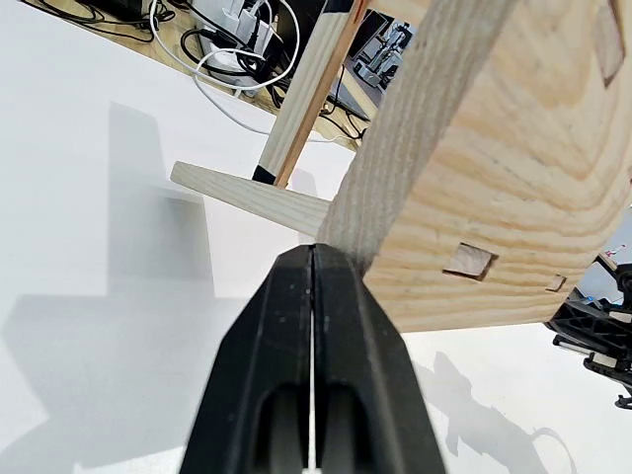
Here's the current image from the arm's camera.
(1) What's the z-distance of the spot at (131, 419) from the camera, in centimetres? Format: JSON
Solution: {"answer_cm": 15.8}
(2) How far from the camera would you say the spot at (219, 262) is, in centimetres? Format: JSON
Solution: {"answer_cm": 25.4}
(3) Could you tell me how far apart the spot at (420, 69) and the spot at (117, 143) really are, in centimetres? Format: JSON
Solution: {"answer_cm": 27.6}
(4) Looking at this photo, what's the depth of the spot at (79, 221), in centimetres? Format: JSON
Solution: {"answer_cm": 20.4}
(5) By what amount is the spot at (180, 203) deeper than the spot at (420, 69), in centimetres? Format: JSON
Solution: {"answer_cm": 17.9}
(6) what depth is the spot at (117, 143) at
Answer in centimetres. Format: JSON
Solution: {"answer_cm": 26.7}
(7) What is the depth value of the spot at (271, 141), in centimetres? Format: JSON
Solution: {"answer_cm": 20.9}
